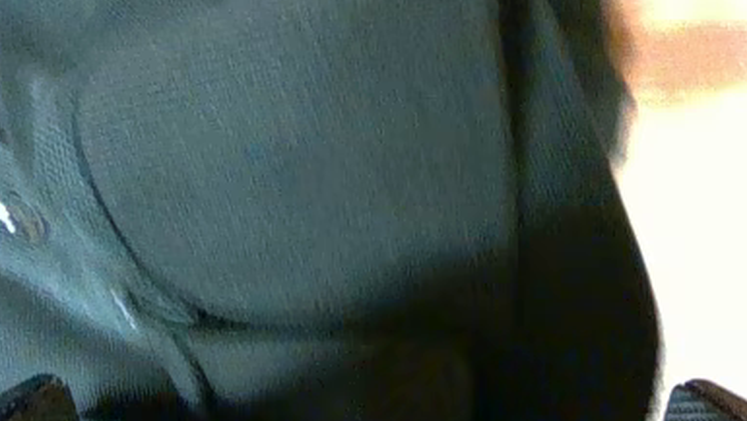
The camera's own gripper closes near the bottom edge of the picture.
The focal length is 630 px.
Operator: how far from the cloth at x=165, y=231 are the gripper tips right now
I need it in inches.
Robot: about 2.0 inches
